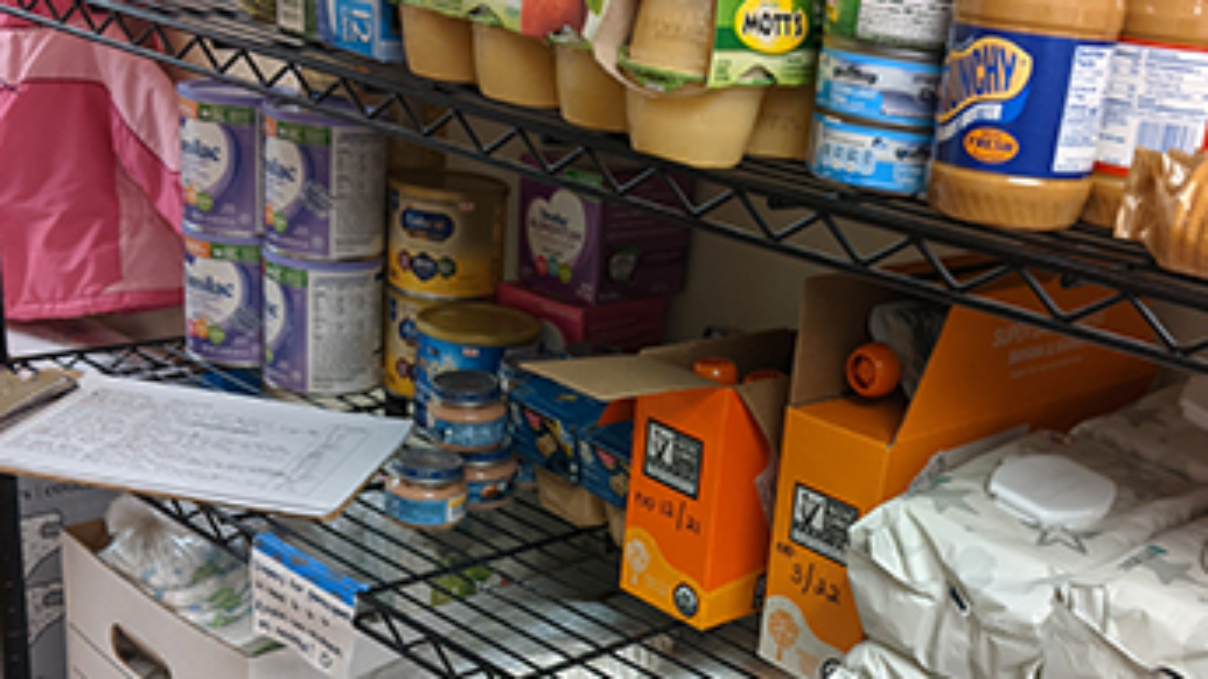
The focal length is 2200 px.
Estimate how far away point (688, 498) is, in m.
1.399
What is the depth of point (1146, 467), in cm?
125.3
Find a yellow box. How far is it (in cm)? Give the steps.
Pixel: (908, 435)
Edges: (761, 631), (1097, 288)
Size in pixels = √((1097 − 761)² + (631 − 288)²) = 480 px
Physical size ≈ 29.0 cm
Depth = focal length × physical size / size in pixels = 2200 × 29.0 / 480 = 132.9 cm
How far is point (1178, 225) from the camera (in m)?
1.014
